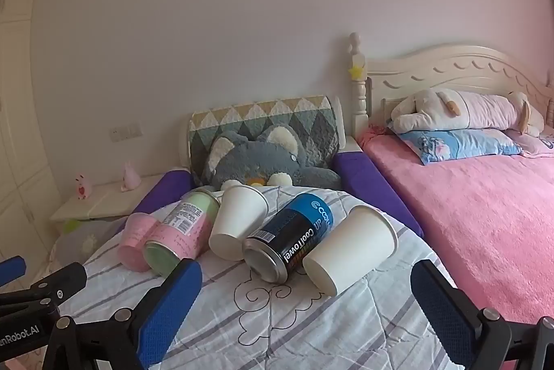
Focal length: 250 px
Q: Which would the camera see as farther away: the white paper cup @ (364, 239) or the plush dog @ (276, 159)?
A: the plush dog
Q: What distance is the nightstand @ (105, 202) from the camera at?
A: 104.9 centimetres
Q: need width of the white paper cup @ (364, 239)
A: 5.8 centimetres
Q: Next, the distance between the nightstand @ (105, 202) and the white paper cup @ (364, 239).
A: 139.8 centimetres
